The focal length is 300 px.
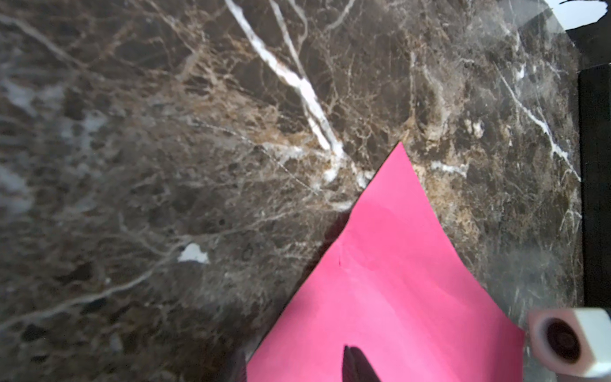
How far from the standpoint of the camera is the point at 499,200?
0.762 feet

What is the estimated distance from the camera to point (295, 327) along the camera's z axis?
4.27 inches

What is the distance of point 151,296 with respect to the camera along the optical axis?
81mm

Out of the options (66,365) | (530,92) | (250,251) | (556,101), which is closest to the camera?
(66,365)

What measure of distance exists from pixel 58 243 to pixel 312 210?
0.265 feet

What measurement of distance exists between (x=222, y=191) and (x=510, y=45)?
11.27 inches

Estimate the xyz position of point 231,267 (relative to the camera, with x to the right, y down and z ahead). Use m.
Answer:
(-0.025, 0.024, 0.097)

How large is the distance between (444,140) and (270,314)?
0.473 feet

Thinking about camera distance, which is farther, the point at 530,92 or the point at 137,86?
the point at 530,92

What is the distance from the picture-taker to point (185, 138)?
0.294ft

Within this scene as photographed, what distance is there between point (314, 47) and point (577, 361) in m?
0.185

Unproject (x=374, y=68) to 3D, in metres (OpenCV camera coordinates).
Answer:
(0.033, -0.056, 0.148)

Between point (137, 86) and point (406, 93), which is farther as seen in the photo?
point (406, 93)

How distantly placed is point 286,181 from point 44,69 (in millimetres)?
75

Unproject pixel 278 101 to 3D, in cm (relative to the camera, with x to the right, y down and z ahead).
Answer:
(-1.1, -3.2, 11.2)

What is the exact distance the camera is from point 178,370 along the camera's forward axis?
85 mm

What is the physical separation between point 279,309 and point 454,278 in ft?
0.377

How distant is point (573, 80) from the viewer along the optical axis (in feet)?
1.271

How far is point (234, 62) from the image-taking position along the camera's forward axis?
0.333ft

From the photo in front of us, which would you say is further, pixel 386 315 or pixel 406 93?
pixel 406 93

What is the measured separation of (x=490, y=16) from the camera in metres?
0.240

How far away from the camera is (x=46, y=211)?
6.8cm

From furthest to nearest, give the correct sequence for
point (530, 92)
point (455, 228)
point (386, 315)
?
point (530, 92)
point (455, 228)
point (386, 315)
